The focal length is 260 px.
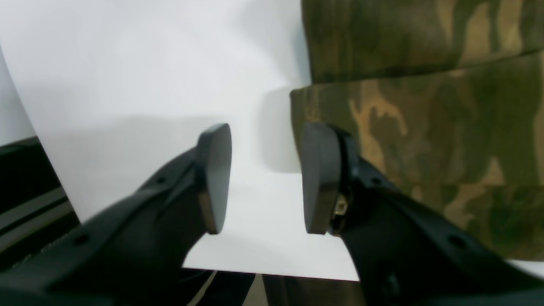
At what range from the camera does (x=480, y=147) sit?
128 millimetres

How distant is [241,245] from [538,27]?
9.09 inches

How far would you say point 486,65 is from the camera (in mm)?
119

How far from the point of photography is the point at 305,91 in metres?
0.145

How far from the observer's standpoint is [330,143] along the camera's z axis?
0.087 m

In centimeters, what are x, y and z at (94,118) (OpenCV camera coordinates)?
(-15.9, -3.1, 23.1)

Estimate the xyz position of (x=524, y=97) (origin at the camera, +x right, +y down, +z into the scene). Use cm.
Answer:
(11.5, -2.5, 11.5)

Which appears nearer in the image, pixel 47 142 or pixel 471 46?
pixel 471 46

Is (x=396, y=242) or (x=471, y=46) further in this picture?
(x=471, y=46)

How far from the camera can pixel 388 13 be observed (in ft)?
0.413

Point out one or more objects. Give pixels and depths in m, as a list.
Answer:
- folded camouflage t-shirt (438,101): 0.128 m
- white counter (155,77): 0.198 m

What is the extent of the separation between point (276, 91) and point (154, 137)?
0.389 feet

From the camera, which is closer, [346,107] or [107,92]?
[346,107]

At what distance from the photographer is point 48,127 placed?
24.6cm

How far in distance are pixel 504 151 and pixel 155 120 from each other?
22.9 cm

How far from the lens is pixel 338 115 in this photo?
14.4cm

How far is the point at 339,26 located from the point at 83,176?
0.858ft

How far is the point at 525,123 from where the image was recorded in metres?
0.117
